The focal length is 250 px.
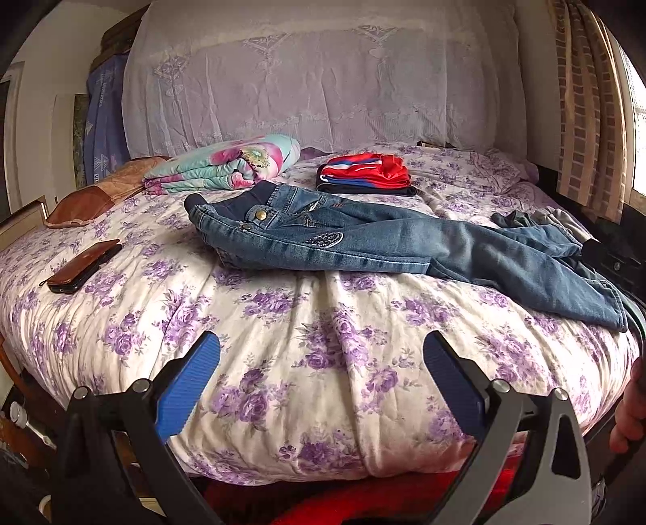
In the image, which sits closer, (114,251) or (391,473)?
(391,473)

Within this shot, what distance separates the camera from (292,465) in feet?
0.412

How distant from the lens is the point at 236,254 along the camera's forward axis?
0.806 feet

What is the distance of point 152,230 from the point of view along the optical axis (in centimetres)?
38.8

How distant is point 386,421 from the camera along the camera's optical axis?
12.9cm

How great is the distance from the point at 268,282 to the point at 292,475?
191 millimetres

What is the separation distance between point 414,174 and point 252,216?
597 millimetres

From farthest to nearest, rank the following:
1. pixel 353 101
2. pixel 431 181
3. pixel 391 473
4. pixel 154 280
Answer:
pixel 353 101 → pixel 431 181 → pixel 154 280 → pixel 391 473

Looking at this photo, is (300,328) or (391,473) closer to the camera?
(391,473)

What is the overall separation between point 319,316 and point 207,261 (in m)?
0.164

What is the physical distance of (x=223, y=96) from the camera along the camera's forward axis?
0.802 meters

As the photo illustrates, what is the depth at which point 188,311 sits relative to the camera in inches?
8.62

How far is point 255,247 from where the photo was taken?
0.234 m

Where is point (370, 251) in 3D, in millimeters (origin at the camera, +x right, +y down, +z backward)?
(51, -14, -254)

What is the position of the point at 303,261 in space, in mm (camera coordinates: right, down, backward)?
(-17, -4, -234)

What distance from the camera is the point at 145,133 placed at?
0.840 metres

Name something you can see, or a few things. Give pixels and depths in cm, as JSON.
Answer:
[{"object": "bed", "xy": [283, 343], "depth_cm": 18.3}]

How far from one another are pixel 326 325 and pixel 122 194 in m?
0.787
